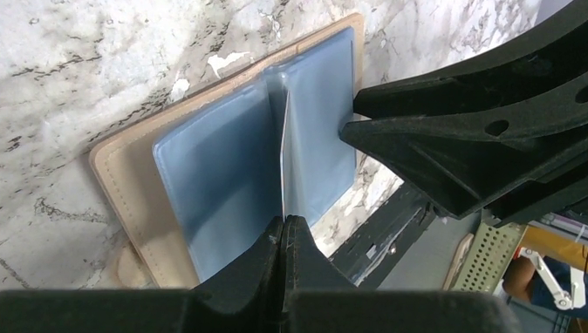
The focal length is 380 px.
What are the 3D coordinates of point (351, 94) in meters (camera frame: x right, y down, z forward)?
(0.033, -0.041, 0.216)

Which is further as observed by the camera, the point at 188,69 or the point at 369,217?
the point at 369,217

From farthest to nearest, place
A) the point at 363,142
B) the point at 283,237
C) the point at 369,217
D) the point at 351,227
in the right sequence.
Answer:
the point at 369,217
the point at 351,227
the point at 363,142
the point at 283,237

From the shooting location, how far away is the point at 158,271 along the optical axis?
0.159 meters

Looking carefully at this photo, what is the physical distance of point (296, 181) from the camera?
0.197 meters

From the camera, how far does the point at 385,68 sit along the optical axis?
0.255 metres

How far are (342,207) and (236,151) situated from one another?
5.46 inches

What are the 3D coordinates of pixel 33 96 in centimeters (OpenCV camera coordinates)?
(-7.1, -1.9, 10.5)

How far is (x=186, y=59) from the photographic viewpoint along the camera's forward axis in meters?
0.137

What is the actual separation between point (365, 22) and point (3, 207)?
0.622ft

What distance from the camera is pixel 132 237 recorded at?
5.68 inches

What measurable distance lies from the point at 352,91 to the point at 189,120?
108 mm

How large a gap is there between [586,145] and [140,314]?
6.44 inches

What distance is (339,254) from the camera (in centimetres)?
30.9

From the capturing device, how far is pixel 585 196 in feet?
0.556

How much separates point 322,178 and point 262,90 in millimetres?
72

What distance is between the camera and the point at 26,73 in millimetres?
102

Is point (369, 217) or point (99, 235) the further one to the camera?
point (369, 217)

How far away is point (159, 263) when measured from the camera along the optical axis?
0.158m

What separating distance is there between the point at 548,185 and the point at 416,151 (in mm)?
61

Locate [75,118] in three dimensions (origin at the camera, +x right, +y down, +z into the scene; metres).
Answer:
(-0.066, -0.014, 0.115)

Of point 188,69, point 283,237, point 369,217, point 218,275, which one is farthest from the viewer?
point 369,217

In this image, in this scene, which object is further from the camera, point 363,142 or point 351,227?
point 351,227
